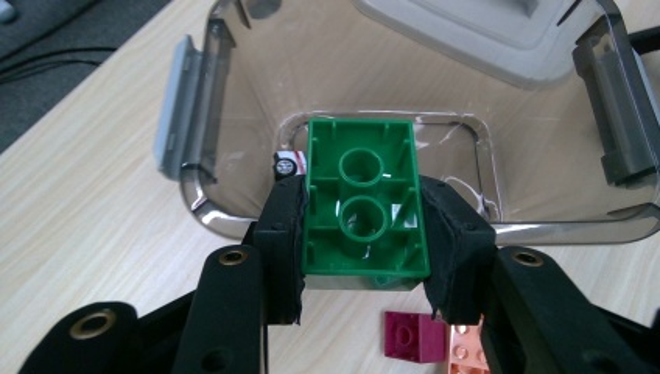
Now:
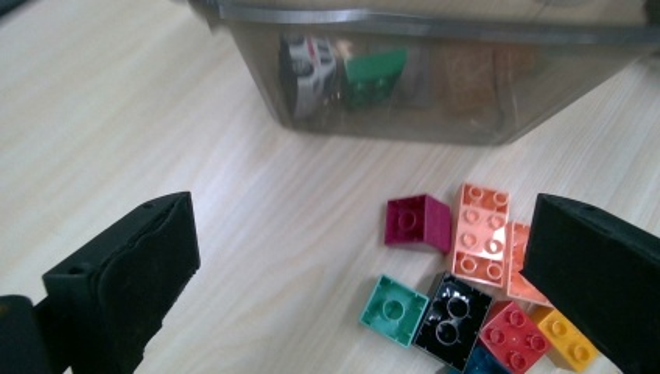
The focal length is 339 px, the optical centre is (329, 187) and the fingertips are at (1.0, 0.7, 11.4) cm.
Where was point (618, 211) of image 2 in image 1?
[600, 300]
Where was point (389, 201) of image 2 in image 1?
[386, 313]
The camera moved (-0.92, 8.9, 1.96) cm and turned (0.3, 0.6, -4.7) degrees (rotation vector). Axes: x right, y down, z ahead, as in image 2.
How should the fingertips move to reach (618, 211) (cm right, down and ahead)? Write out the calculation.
Match in image 1: (600, 300)
Lens distortion: small
With the camera's turn undone = (600, 300) rotated by (-0.3, -0.6, 4.7) degrees = (585, 323)
Disparity in y = 323 - 211 = 112 px
Pixels from centre = 323 - 187 = 136 px
Depth = (focal length * move down - pixels from centre * move ahead) / disparity = (339 * 8.9 - 136 * 1.96) / 112 = (3017.1 - 266.56) / 112 = 2750.54 / 112 = 24.6 cm
Right of the camera ≈ 21.2 cm
Down from the camera ≈ 1.7 cm
From the fingertips = (right, down, depth) - fingertips = (21.2, 1.7, 24.6) - (1.0, 0.7, 11.4) = (20.2, 1.0, 13.2) cm
Between the fingers? no
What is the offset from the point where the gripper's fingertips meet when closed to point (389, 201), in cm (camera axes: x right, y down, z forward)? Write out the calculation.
Match in image 1: (386, 313)
Lens distortion: small
With the camera's turn undone = (386, 313) rotated by (-0.3, -0.6, 4.7) degrees = (372, 319)
Disparity in y = 319 - 201 = 118 px
Pixels from centre = 319 - 187 = 132 px
Depth = (focal length * move down - pixels from centre * move ahead) / disparity = (339 * 8.9 - 132 * 1.96) / 118 = (3017.1 - 258.72) / 118 = 2758.38 / 118 = 23.4 cm
Right of the camera = (x - centre x) * depth / focal length = (389 - 329) * 23.4 / 339 = 4.1 cm
Down from the camera = (y - centre y) * depth / focal length = (201 - 187) * 23.4 / 339 = 1.0 cm
From the fingertips = (right, down, depth) - fingertips = (4.1, 1.0, 23.4) - (1.0, 0.7, 11.4) = (3.1, 0.3, 12.0) cm
Between the fingers? no
